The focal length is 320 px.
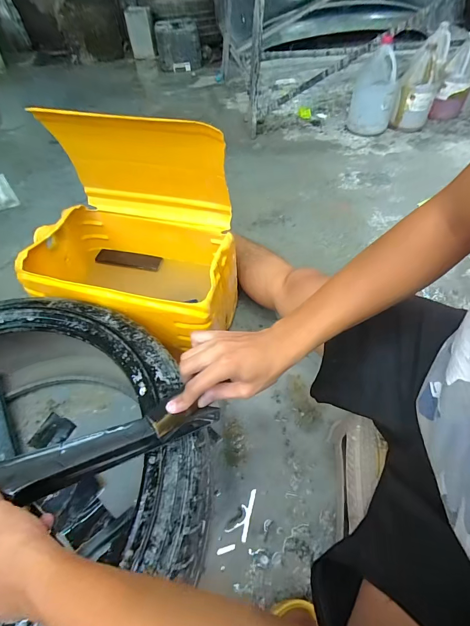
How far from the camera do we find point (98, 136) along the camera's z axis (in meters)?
0.581

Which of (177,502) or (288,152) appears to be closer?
(177,502)

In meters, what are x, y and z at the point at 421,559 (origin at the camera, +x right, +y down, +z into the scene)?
(0.159, 0.211, 0.277)

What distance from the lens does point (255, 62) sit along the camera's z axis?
1.184 metres

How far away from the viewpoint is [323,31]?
195.0 centimetres

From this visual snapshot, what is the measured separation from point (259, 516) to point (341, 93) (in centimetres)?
188.0

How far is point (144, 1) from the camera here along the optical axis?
195.2 centimetres

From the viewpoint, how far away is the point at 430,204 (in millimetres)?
319

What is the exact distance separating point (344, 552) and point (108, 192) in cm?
73.0

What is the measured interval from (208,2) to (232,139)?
1323mm

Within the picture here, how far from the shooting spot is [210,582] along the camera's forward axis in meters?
0.493

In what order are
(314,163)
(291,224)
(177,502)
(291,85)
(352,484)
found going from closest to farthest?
(177,502) → (352,484) → (291,224) → (314,163) → (291,85)

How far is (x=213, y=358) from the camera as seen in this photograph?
13.72 inches

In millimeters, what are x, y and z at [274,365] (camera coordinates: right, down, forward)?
(44, 59, 360)

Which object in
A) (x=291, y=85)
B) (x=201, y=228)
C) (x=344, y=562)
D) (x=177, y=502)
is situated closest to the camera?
(x=344, y=562)

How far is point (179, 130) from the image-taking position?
52.2cm

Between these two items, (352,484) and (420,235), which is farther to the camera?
(352,484)

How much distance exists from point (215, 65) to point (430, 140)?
1.226 metres

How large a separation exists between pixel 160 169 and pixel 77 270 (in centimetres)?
30.3

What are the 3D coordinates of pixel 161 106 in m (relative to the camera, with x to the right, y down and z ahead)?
(-0.400, -1.120, 1.762)

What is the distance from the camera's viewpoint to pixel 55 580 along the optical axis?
211 mm

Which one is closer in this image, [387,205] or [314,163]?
[387,205]

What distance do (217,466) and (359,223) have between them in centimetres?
84.0
